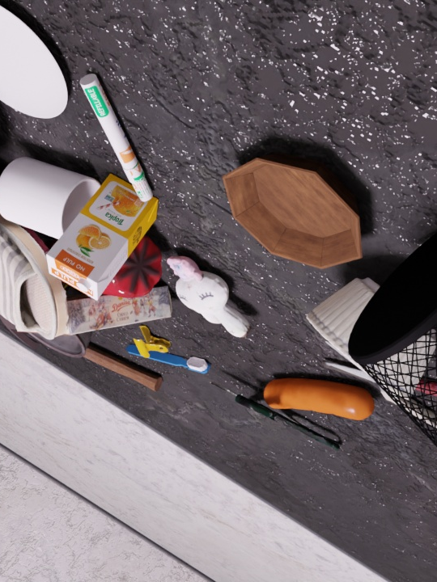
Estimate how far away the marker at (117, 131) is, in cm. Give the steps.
Edges: (85, 75), (148, 201)
True span parallel to the image plane ≈ 13.3 cm
Span in the image = √((148 - 85)² + (201 - 75)²) = 141 px
Focal length ≈ 740 px
Distance = focal length · true span / span in the image = 740 · 13.3 / 141 = 69.8 cm
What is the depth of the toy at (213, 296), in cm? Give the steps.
Edges: (169, 266), (248, 320)
True span parallel to the image plane ≈ 10.9 cm
Span in the image = √((248 - 169)² + (320 - 266)²) = 96 px
Distance = focal length · true span / span in the image = 740 · 10.9 / 96 = 84.0 cm
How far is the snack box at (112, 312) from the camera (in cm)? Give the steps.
Edges: (67, 317), (171, 302)
True span parallel to the image plane ≈ 13.1 cm
Span in the image = √((171 - 67)² + (317 - 302)²) = 105 px
Distance = focal length · true span / span in the image = 740 · 13.1 / 105 = 92.3 cm
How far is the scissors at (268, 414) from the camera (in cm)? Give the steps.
Edges: (210, 383), (340, 444)
True span parallel to the image plane ≈ 19.2 cm
Span in the image = √((340 - 210)² + (444 - 383)²) = 144 px
Distance = focal length · true span / span in the image = 740 · 19.2 / 144 = 98.7 cm
